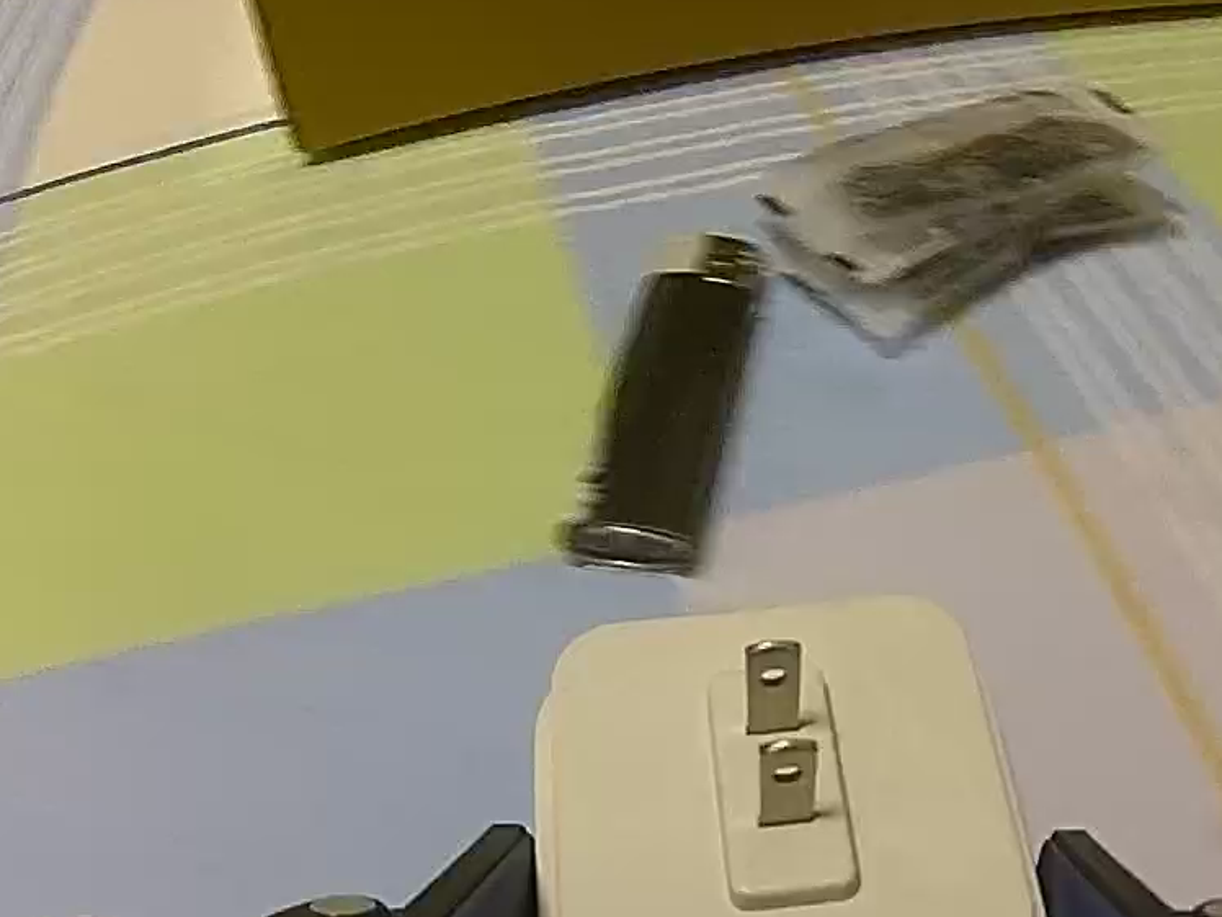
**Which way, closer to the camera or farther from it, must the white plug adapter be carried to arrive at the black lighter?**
farther

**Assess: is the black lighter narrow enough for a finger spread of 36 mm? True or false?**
true

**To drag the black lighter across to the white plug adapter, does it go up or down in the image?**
down

